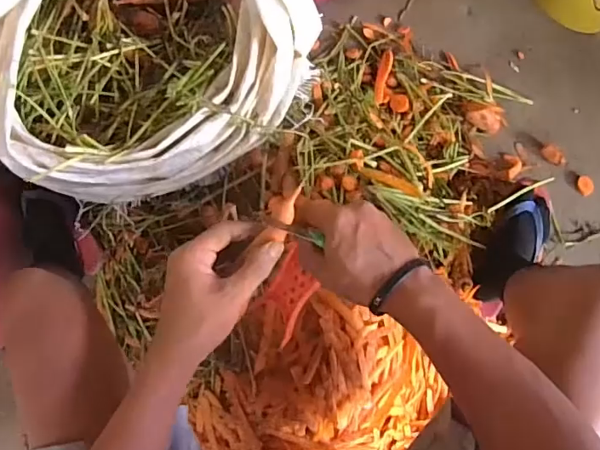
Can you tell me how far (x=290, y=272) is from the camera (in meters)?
0.506

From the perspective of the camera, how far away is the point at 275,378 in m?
0.609

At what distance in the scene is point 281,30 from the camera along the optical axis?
57.2cm

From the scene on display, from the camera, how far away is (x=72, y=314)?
456mm

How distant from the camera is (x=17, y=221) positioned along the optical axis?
2.862 feet

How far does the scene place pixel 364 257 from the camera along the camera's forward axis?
0.423 metres

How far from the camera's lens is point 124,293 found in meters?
0.893

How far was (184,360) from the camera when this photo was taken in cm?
40.3

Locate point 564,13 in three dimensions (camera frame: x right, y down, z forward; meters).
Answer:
(0.611, -0.490, 1.026)

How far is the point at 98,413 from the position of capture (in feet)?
1.479

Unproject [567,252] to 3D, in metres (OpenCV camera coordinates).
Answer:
(0.540, 0.045, 0.959)
